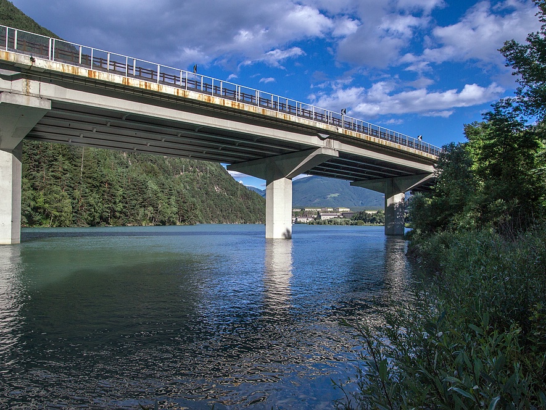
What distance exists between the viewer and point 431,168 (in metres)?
67.1

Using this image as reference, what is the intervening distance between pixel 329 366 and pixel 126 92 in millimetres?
30125

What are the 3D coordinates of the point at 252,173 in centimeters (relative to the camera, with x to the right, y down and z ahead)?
(-287, -431, 5493)

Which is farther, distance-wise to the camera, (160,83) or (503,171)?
(160,83)

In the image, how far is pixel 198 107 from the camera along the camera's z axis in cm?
3598

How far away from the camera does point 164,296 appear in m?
13.1

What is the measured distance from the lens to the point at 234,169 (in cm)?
5697

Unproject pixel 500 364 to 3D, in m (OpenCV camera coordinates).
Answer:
(1.49, 1.04, 2.71)

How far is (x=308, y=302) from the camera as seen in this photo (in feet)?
40.8

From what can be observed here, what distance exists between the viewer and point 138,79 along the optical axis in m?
31.6

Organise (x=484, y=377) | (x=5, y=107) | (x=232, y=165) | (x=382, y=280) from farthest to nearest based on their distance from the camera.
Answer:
(x=232, y=165)
(x=5, y=107)
(x=382, y=280)
(x=484, y=377)

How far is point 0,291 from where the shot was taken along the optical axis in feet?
43.5

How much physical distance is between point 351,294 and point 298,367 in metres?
7.16

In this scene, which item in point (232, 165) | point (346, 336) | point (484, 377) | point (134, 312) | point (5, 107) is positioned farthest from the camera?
point (232, 165)

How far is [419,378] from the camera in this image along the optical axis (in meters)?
4.16

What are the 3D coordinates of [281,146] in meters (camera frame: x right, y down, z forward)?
(0.90, -6.77, 46.68)

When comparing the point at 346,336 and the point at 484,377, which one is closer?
the point at 484,377

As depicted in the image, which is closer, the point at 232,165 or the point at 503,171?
the point at 503,171

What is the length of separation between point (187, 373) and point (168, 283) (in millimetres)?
9568

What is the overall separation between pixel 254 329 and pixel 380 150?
49132 mm

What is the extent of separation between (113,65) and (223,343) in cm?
2875

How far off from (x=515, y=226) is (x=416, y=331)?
17.6 metres

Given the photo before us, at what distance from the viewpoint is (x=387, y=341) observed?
8438 mm
